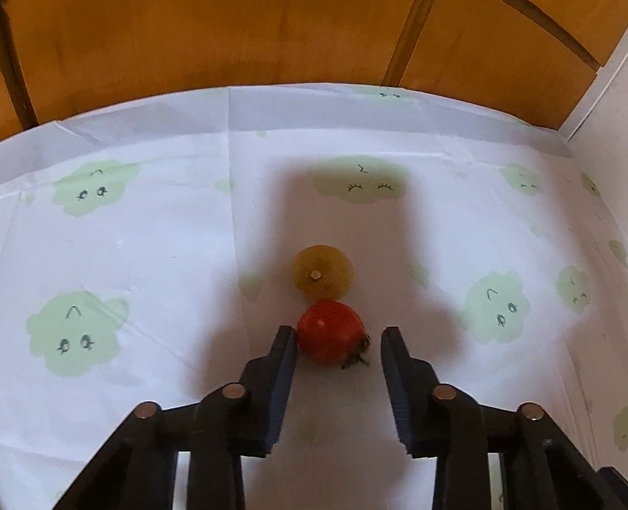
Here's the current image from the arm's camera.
Need depth of point (551,388) from the camera.
A: 8.9 cm B: 13.4 cm C: 3.9 cm D: 5.9 cm
-> B
Any idea how far point (434,79) is from point (329,160)?
A: 19.5 cm B: 39.6 cm
-> A
How far does point (393,239) lie from the point of view of this shot?
A: 11.0 cm B: 7.1 cm C: 26.4 cm D: 17.0 cm
-> D
Can you tell how far point (329,160) is from the camera?
A: 19.3 cm B: 40.8 cm
-> A
How far does point (396,344) lie from the point of view of this shot?
A: 2.1 cm B: 3.6 cm C: 6.1 cm D: 10.4 cm
-> D
What's the camera's distance to point (434,79)?
A: 55.4 cm B: 27.0 cm C: 113.4 cm
-> B
Could you estimate how far point (399,282) is from the camera?
A: 8.0 cm B: 15.7 cm C: 30.9 cm D: 60.7 cm
-> B
Point (399,282) is how far from point (393,239)?
A: 2.8 cm B: 6.0 cm
-> A
